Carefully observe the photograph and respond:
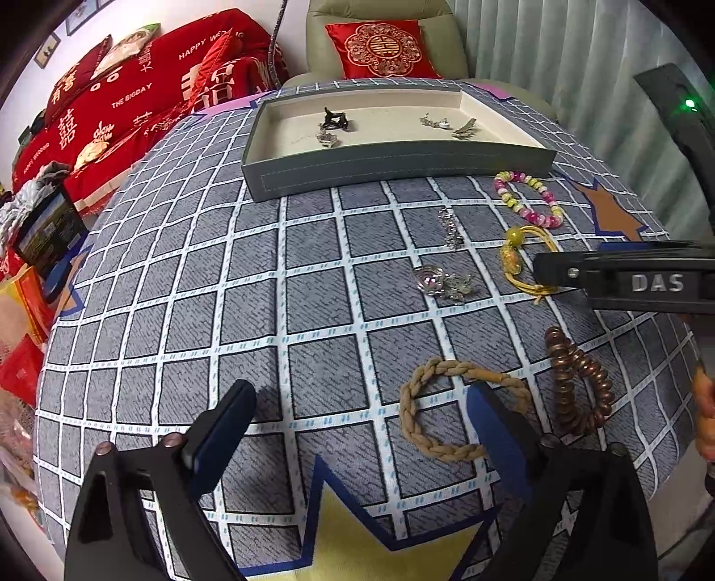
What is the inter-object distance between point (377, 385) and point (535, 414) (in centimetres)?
8.0

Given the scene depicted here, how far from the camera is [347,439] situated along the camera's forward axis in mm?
108

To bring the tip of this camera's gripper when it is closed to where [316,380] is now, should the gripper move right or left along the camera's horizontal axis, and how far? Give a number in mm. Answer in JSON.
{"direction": "left", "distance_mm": 20}

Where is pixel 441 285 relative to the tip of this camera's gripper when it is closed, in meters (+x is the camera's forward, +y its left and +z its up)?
(0.012, -0.043, 0.046)

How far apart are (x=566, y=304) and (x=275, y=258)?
0.615 feet

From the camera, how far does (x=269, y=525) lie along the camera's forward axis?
3.36 inches

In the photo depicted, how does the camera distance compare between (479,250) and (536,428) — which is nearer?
(536,428)

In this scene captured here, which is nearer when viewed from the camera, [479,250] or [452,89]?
[479,250]

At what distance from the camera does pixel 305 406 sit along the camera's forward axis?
0.117 m

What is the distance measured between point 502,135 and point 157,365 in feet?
1.343

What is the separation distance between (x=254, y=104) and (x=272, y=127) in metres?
0.199

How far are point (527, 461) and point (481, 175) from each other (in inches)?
9.13

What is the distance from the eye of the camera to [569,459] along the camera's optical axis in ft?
0.171

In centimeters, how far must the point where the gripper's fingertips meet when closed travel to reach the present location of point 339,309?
3.6

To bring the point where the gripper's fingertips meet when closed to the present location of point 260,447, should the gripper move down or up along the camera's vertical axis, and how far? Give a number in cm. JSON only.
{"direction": "down", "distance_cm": 2.8}

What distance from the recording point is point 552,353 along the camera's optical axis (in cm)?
10.5

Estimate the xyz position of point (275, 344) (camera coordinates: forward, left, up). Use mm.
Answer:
(133, 42, -19)

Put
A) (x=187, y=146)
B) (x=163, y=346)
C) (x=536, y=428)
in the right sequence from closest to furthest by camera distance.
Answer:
(x=536, y=428)
(x=163, y=346)
(x=187, y=146)

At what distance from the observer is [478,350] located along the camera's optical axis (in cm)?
12.7

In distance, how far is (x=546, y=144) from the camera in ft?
0.660

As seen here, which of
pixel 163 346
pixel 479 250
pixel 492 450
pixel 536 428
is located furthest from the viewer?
pixel 479 250

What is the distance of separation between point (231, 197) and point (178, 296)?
0.101 meters

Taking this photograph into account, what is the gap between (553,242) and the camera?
0.553 feet

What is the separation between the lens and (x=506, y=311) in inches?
5.44

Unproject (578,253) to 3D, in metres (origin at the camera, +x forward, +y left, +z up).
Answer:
(0.105, -0.109, 0.026)

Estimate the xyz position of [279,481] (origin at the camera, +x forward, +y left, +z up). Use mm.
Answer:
(97, 35, -75)

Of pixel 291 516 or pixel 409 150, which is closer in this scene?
pixel 291 516
